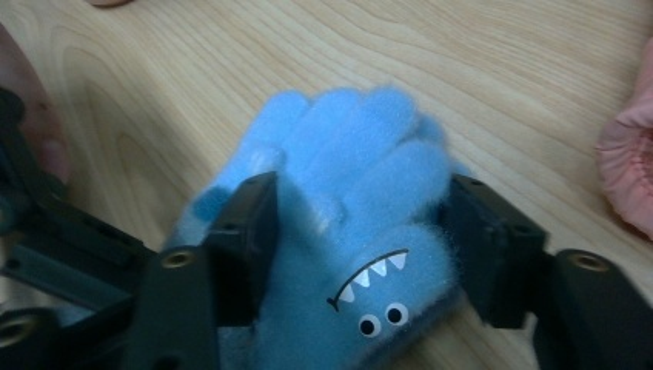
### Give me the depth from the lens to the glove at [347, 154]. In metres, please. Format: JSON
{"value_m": 0.104}

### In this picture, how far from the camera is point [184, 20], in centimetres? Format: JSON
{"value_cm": 18.6}

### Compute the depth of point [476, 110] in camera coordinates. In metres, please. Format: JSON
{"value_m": 0.126}

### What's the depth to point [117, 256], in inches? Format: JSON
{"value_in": 3.5}

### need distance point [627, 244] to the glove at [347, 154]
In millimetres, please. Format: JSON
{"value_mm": 86}

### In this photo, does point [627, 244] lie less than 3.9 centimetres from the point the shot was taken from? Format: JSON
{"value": false}

